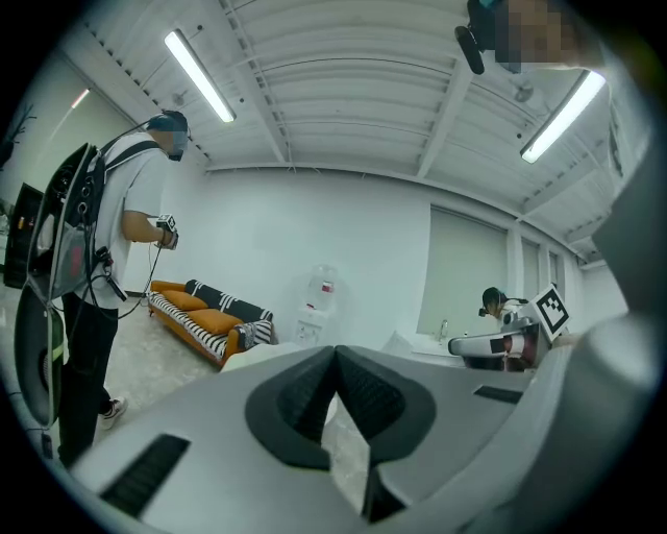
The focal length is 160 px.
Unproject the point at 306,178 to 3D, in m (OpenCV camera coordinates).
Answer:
(-0.334, -1.280, 2.131)

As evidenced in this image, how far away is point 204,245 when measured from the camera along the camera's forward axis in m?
2.13

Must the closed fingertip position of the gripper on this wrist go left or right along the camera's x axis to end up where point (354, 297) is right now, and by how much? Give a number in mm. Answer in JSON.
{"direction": "right", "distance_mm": 266}

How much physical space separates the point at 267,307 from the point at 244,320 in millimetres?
317

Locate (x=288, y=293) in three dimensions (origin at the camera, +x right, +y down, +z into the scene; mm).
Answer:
(-486, 323, 1797)

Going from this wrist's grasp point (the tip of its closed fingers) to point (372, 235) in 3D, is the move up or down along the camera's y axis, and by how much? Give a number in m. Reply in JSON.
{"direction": "up", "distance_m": 0.420}

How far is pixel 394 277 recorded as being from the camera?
1.68 m

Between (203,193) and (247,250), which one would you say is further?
(203,193)

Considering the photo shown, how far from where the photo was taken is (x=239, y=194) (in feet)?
7.42

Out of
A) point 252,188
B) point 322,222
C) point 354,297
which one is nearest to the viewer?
point 354,297

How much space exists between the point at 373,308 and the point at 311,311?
0.68m

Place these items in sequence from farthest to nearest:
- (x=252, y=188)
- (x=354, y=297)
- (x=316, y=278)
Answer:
(x=252, y=188) → (x=354, y=297) → (x=316, y=278)

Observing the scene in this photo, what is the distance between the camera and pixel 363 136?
1547 mm

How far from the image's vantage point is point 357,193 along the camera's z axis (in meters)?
1.97

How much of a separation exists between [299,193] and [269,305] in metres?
1.55

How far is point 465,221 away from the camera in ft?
6.17

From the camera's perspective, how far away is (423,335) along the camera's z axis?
149.4cm

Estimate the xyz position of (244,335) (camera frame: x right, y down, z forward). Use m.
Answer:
(-0.719, 0.586, 1.176)

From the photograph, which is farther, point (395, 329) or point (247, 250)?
point (247, 250)

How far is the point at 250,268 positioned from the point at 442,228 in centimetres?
265.1

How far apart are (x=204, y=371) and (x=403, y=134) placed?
124.43 inches

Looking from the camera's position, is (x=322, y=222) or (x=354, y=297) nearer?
(x=354, y=297)

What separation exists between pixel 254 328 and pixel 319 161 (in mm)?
2222

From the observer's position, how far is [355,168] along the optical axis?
1.89 m

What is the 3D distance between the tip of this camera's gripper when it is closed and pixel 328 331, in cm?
166.9

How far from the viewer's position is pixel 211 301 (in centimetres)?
180.7

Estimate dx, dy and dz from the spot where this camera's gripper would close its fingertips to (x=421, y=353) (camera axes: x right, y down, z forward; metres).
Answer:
(0.645, 0.567, 0.838)
